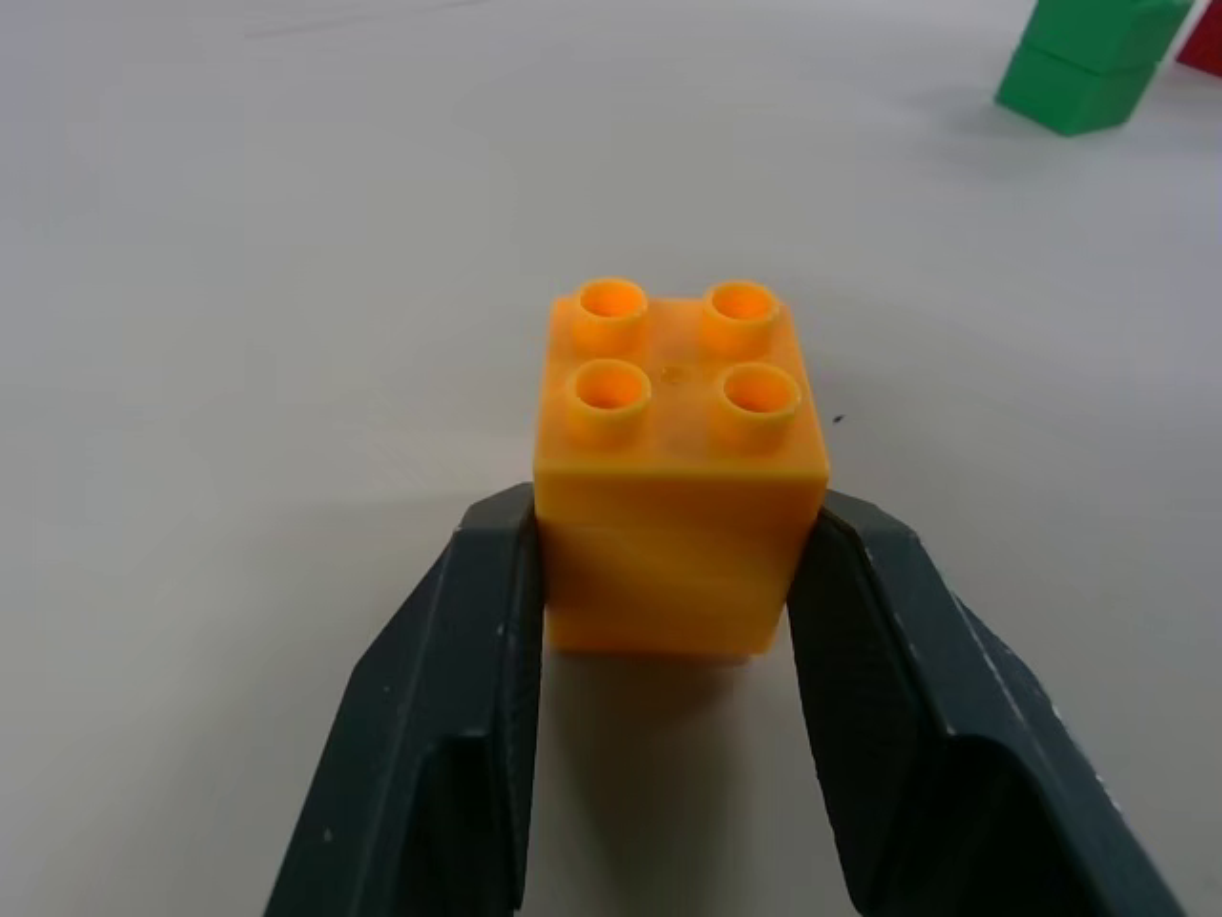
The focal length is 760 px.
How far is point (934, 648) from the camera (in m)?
0.06
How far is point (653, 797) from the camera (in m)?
0.09
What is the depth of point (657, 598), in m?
0.10
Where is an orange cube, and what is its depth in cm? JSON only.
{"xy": [680, 461], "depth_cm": 8.0}
